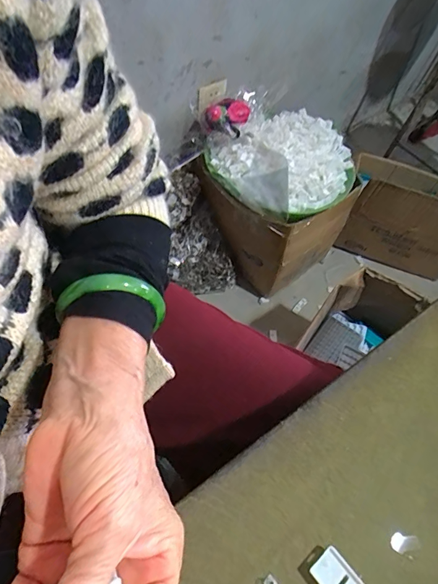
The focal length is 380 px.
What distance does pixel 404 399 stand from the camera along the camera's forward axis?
0.290 metres

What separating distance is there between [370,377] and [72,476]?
0.222 m

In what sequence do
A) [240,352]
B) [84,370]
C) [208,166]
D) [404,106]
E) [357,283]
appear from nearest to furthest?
[84,370]
[240,352]
[357,283]
[208,166]
[404,106]

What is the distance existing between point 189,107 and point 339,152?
1.348ft

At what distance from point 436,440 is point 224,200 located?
78.4cm

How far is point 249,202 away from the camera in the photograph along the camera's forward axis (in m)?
0.908

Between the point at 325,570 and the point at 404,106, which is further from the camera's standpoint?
the point at 404,106

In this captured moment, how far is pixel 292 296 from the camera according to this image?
3.879 feet

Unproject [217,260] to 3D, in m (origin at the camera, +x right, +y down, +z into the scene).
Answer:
(-0.004, -0.092, 1.105)

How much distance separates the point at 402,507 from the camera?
9.90 inches

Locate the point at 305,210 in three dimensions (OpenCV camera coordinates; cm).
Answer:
(21.2, -19.8, 93.5)

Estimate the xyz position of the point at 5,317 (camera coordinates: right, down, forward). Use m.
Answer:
(-0.125, 0.015, 0.226)

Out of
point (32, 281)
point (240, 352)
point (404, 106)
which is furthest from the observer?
point (404, 106)

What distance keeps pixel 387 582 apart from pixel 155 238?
0.899ft

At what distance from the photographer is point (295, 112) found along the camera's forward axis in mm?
1090

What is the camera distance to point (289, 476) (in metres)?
0.254

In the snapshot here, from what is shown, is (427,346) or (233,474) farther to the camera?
(427,346)

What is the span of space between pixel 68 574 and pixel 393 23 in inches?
64.99

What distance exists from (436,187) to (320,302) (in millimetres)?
488

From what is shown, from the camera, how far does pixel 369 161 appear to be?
1.261 meters

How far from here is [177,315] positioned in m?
0.379

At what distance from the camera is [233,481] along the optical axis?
24.7 cm

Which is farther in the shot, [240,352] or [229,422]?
[240,352]
